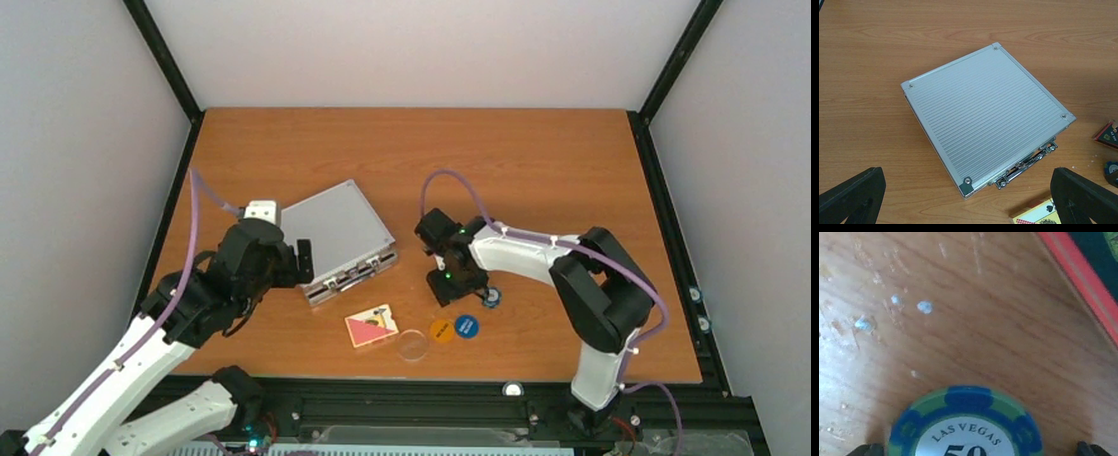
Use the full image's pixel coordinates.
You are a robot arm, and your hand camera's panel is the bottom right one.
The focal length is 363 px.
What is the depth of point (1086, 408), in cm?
9.1
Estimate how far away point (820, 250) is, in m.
0.079
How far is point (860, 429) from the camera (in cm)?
9.3
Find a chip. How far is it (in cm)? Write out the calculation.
Pixel: (964, 450)
Edges: (886, 452), (1042, 452)
Size in pixels = 1042 − 886 = 156 px
True size ≈ 4.0 cm
Distance = focal length × true size / size in pixels = 363 × 4.0 / 156 = 9.3 cm
